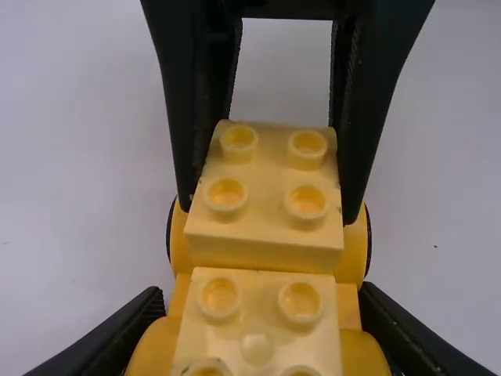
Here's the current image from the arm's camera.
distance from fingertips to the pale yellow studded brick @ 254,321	33 mm
